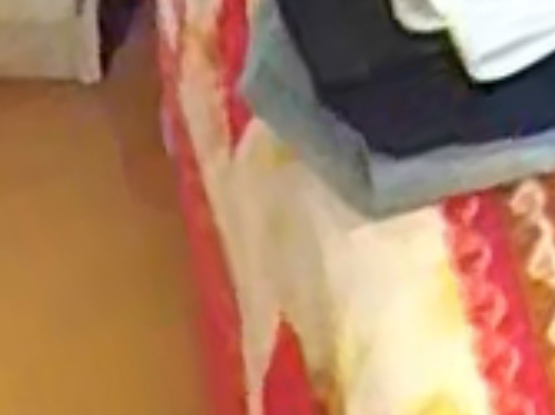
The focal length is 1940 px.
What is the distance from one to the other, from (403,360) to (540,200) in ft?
0.288

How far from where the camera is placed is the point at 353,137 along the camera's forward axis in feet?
2.441

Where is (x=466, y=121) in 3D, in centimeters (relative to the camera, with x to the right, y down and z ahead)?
(7.1, -3.2, 72.8)

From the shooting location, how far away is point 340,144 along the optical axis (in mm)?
747

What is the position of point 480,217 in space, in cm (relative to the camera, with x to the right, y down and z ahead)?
(7.9, 0.4, 75.3)

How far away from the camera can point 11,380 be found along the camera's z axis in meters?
1.534

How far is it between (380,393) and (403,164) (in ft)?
0.296

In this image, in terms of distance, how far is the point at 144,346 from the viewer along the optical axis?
1517 mm

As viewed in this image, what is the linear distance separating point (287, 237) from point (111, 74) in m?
0.673

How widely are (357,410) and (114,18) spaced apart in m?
0.726

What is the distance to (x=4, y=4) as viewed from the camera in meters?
1.391

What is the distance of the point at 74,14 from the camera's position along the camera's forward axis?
1.398 m

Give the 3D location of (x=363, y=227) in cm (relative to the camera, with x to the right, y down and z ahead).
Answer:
(3.4, 0.8, 76.1)

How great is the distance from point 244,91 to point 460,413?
0.190m

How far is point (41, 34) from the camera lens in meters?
1.411

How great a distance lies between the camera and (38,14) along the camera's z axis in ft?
4.594

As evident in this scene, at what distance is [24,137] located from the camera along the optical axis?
4.772 feet

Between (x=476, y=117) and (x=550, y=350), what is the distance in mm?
92
